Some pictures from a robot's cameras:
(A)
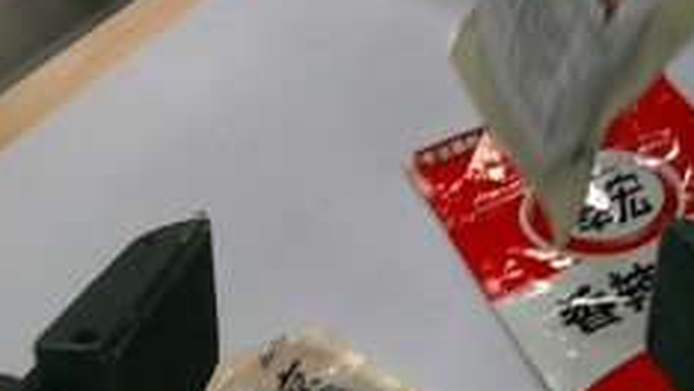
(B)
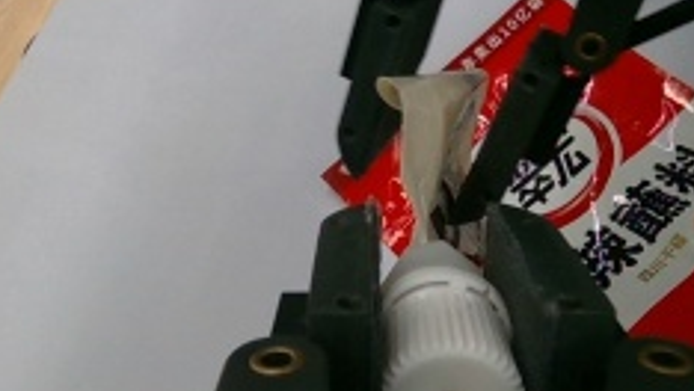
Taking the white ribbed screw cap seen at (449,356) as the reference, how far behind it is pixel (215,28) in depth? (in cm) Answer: 33.0
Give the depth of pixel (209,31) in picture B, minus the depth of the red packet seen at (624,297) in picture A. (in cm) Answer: 12.6
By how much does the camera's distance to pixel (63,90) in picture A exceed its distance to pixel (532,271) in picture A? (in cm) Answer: 19.1
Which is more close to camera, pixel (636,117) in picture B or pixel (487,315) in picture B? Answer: pixel (487,315) in picture B
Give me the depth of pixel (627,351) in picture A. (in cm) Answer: 25.7
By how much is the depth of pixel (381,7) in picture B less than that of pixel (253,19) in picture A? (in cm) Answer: 35.5
